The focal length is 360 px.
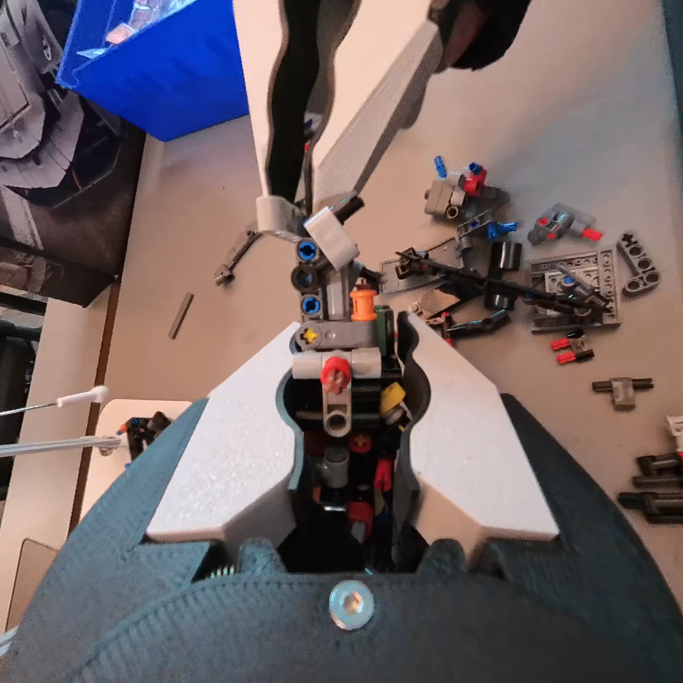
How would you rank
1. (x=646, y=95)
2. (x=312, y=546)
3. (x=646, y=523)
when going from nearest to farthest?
(x=312, y=546) → (x=646, y=523) → (x=646, y=95)

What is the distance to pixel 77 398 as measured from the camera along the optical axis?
8.33 inches

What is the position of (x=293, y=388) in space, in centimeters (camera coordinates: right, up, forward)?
(-1.3, -1.4, 10.1)

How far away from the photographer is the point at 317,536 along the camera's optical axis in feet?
0.304

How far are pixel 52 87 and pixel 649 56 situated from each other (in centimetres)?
51.8

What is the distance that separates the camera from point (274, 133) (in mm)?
110

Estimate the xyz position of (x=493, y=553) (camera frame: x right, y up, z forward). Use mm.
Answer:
(26, -35, 57)

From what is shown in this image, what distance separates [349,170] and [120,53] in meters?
0.340

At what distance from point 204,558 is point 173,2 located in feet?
1.651

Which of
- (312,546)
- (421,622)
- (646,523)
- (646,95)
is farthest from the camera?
(646,95)

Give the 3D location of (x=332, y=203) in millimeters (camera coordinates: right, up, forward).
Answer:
(-2, 43, 114)

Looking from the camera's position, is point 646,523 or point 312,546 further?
point 646,523

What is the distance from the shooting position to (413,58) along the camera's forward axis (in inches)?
3.68

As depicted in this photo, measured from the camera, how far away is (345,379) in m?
0.091

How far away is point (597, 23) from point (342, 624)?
32.6cm

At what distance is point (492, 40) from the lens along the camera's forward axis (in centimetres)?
11.5

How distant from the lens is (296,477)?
0.071 meters

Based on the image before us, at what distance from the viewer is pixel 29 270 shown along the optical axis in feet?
1.287

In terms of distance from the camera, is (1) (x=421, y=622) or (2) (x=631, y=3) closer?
(1) (x=421, y=622)

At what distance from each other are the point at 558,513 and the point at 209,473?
66 millimetres

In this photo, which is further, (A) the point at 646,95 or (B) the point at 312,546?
(A) the point at 646,95

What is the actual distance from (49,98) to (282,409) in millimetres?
492

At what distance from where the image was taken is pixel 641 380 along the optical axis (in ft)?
0.542
